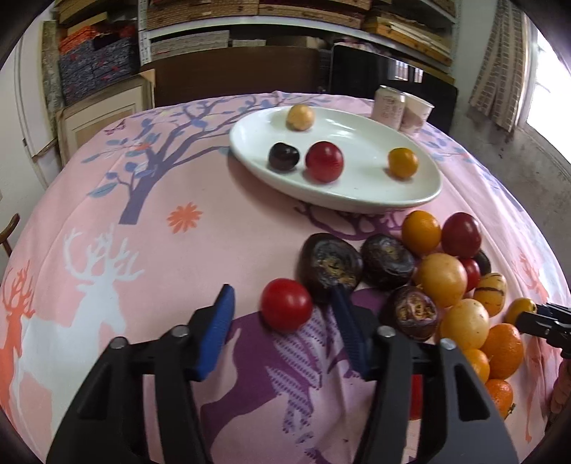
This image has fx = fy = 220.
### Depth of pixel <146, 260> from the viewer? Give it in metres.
0.148

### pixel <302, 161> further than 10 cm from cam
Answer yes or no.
yes

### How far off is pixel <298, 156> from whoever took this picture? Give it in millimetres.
211

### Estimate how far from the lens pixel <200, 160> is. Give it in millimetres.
237

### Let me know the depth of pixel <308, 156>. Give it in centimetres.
19.9

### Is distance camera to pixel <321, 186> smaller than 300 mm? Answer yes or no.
yes

